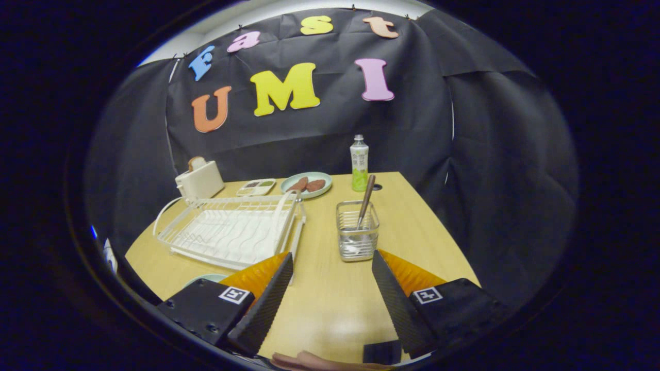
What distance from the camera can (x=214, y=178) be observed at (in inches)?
25.02

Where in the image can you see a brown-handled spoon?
(365, 202)

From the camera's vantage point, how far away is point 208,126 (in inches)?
26.79

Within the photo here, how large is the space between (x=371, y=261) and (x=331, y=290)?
0.112 metres

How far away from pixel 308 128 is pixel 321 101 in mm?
161

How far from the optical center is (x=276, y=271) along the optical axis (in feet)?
0.339

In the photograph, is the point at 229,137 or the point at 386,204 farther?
the point at 229,137

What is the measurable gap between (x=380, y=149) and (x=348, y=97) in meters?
0.331

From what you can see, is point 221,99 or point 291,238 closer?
point 291,238

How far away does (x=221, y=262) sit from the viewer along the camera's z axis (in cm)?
23.3

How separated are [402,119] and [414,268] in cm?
81.1

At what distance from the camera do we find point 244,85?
1.940ft

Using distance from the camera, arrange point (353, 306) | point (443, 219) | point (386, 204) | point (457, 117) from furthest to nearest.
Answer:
1. point (443, 219)
2. point (457, 117)
3. point (386, 204)
4. point (353, 306)

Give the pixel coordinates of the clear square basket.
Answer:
[355, 233]

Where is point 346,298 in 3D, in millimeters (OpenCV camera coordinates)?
(21, 219, 231)

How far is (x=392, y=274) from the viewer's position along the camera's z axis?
96 millimetres

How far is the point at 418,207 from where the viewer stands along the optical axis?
48.4 centimetres

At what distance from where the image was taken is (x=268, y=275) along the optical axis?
0.315ft

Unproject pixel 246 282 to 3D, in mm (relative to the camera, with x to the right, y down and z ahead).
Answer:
(-59, 71, 82)

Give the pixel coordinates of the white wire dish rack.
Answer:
(232,230)
